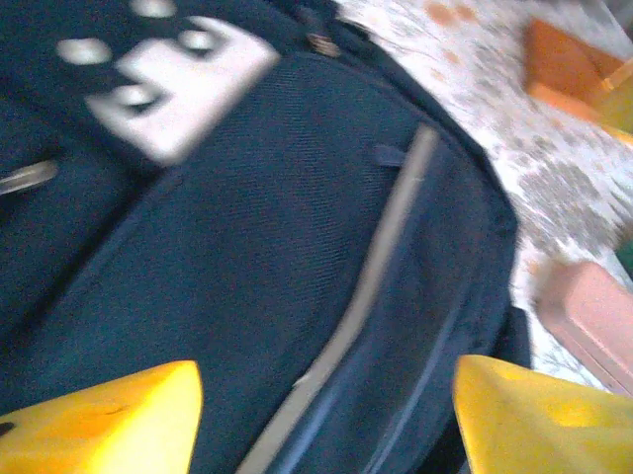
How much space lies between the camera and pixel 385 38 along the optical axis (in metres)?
0.40

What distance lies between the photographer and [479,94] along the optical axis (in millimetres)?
408

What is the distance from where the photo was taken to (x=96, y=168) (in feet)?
0.66

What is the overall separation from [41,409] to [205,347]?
117 mm

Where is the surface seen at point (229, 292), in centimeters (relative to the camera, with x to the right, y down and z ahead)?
(-4.5, 2.8, 19.3)

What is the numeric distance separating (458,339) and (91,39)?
10.82 inches

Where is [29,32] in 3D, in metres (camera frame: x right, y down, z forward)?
(-0.159, -0.112, 0.209)

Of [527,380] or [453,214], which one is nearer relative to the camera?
[527,380]

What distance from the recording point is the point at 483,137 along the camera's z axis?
38.3cm

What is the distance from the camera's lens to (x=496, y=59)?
44.2 centimetres

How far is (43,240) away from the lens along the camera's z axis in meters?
0.18

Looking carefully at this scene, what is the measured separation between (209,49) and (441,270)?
0.664 feet

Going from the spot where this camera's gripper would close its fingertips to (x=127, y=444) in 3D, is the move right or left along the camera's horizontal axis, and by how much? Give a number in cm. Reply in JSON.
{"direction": "left", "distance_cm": 3.3}

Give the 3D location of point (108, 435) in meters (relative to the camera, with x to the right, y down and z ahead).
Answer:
(-0.034, 0.032, 0.061)

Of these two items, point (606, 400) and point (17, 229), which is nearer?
point (606, 400)

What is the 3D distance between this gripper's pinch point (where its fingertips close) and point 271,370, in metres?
0.10

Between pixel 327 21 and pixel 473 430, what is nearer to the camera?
pixel 473 430

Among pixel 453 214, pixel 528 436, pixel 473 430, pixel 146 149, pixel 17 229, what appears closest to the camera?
pixel 528 436

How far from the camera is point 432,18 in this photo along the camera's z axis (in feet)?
1.44

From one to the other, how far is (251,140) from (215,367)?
12.7 centimetres

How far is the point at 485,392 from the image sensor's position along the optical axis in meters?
0.08

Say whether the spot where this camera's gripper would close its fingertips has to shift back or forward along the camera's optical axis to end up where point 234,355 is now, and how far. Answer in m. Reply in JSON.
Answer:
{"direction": "forward", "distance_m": 0.092}

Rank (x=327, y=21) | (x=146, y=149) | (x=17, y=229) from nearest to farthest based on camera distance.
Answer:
1. (x=17, y=229)
2. (x=146, y=149)
3. (x=327, y=21)

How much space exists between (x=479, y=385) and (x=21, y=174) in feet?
0.71

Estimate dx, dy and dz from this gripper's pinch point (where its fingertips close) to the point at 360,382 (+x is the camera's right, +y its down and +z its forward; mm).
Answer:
(19, 40, 102)

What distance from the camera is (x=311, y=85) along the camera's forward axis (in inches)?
9.90

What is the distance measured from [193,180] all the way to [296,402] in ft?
0.41
